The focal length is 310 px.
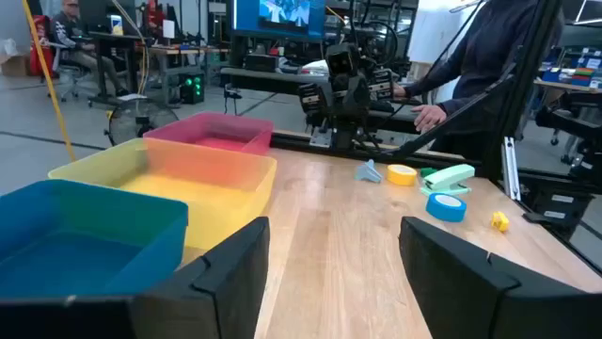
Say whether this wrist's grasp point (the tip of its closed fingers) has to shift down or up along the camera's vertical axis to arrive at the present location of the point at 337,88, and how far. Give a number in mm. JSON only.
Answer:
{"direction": "up", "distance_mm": 182}

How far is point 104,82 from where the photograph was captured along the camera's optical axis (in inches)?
148.06

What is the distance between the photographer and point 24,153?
7.826 ft

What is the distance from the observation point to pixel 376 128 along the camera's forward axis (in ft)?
3.318

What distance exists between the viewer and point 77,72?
4040 millimetres

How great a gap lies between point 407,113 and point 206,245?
2.903ft

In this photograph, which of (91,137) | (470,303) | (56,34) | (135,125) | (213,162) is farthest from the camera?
(56,34)

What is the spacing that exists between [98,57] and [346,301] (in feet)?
14.324

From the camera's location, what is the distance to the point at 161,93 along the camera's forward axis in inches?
153.75

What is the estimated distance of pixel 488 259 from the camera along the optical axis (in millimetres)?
71

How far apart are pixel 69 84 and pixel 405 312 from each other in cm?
538.0

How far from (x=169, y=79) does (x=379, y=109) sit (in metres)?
3.701

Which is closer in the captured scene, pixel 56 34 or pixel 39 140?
pixel 39 140

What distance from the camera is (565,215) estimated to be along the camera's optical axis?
0.721m

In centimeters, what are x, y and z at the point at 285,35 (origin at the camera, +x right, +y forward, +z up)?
(-6.7, 113.0, 51.2)

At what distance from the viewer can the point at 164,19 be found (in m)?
3.582

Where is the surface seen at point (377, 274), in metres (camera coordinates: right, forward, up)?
(0.089, 0.365, -0.122)

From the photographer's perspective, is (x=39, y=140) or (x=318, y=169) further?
(x=39, y=140)

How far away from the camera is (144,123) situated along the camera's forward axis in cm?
246.0

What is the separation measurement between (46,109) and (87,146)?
54.02 inches

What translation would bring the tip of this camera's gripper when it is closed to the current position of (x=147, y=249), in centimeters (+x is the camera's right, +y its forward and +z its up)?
(-14.6, 15.4, -4.7)

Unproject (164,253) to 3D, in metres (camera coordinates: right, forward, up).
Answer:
(-0.136, 0.296, -0.079)

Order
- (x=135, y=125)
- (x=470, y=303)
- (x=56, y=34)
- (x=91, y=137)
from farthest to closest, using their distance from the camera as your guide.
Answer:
(x=56, y=34) > (x=91, y=137) > (x=135, y=125) > (x=470, y=303)

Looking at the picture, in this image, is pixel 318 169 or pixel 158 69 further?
pixel 158 69

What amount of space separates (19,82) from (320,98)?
19.150 ft

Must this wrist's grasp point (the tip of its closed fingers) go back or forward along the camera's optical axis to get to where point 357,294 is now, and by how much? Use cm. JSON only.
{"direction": "forward", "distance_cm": 22.2}

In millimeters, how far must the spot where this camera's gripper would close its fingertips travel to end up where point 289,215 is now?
368
